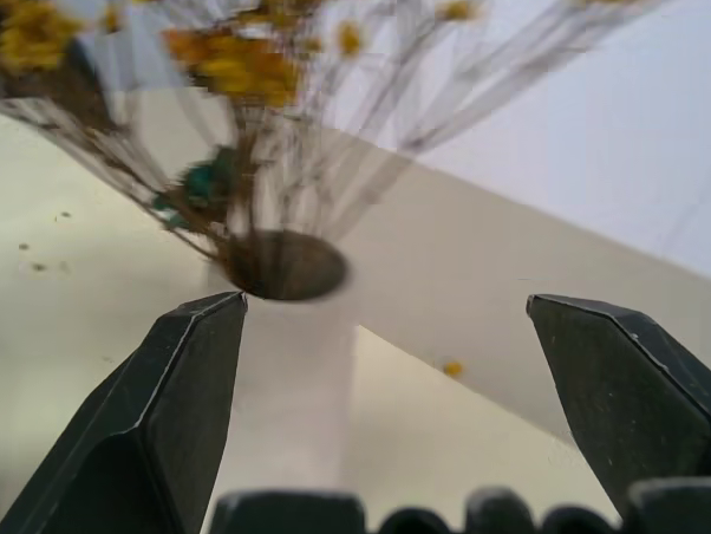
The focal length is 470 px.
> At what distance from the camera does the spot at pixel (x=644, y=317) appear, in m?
Looks like 0.077 m.
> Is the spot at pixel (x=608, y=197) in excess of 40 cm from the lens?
Yes.
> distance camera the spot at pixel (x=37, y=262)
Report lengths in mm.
393 mm.
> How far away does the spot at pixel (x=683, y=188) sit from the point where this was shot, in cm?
About 54.3 cm.
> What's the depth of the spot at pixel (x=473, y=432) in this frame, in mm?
I'd say 329 mm.
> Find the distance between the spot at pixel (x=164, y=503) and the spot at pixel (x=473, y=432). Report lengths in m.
About 0.299 m apart.
